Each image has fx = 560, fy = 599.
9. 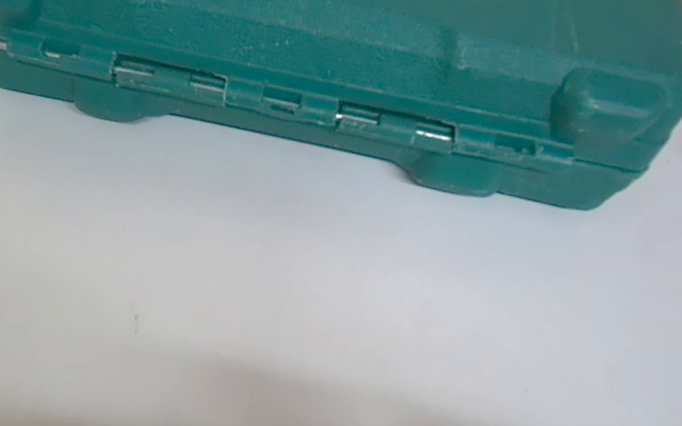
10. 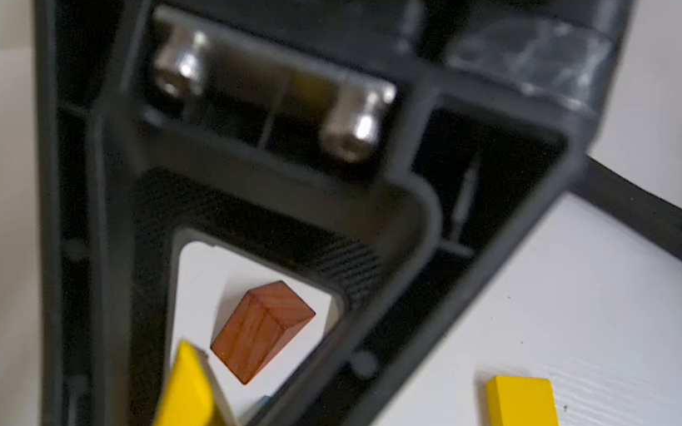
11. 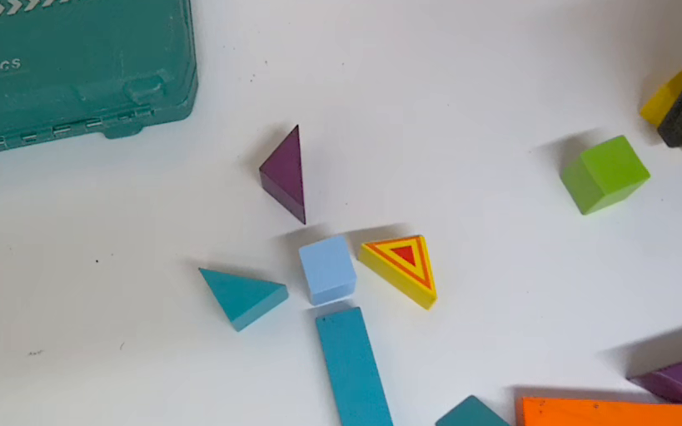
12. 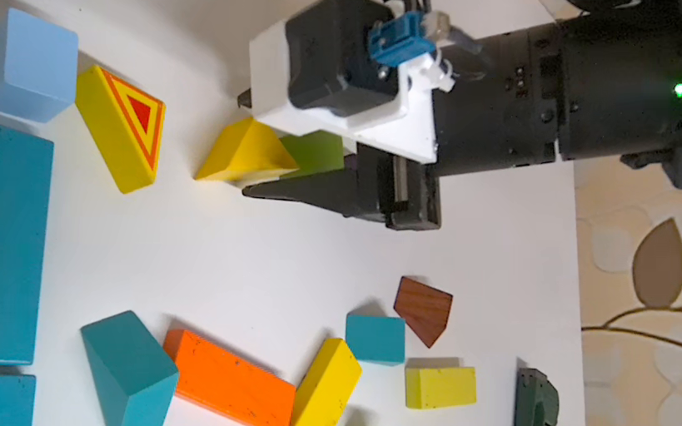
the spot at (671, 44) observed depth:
26 cm
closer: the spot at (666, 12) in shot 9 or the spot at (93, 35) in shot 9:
The spot at (93, 35) in shot 9
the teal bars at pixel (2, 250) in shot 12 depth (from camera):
20 cm
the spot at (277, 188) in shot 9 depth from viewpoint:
20 cm
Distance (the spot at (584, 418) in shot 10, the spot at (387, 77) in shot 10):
31 cm
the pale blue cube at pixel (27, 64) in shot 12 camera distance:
21 cm
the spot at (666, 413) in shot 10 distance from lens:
33 cm
